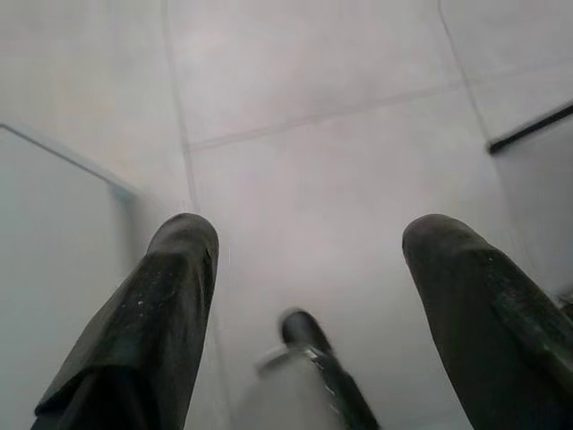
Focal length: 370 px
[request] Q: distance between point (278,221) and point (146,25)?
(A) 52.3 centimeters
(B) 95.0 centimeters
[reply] (A)
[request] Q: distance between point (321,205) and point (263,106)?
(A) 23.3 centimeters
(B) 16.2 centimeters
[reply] (A)
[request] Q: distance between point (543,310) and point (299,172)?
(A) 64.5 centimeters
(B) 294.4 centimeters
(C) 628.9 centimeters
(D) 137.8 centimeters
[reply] (A)
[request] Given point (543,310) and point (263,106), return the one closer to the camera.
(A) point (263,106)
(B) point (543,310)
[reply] (B)
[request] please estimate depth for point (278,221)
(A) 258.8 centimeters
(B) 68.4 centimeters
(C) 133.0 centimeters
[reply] (B)
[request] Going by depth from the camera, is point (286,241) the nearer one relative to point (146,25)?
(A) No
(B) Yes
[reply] (B)
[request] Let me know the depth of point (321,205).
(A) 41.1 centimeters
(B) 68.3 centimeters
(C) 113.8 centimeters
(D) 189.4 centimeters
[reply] (B)
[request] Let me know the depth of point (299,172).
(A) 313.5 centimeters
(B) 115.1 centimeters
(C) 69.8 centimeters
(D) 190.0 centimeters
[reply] (C)
